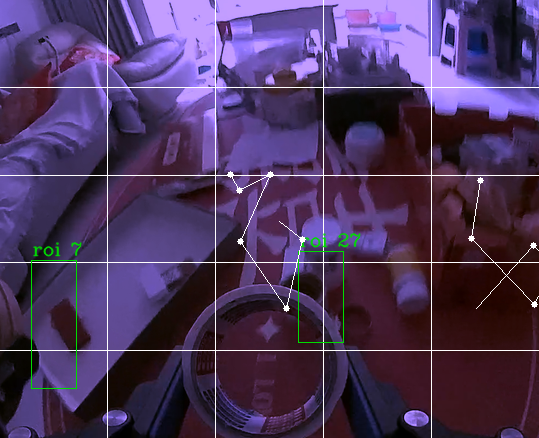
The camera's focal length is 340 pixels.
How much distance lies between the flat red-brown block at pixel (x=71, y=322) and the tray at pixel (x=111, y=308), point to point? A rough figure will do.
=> 54 mm
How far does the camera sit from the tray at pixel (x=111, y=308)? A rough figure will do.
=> 365 mm
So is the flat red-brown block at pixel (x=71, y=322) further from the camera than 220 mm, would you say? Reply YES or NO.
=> YES
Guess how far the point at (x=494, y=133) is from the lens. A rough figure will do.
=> 404 mm
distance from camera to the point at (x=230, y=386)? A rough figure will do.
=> 273 mm
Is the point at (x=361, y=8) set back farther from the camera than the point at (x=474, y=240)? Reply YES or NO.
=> YES
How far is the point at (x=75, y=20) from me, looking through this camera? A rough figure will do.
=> 2044 mm
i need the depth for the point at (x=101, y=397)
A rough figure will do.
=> 261 mm
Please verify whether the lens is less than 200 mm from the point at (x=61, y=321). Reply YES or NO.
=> NO
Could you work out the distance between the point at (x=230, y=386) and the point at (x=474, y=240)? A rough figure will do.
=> 247 mm
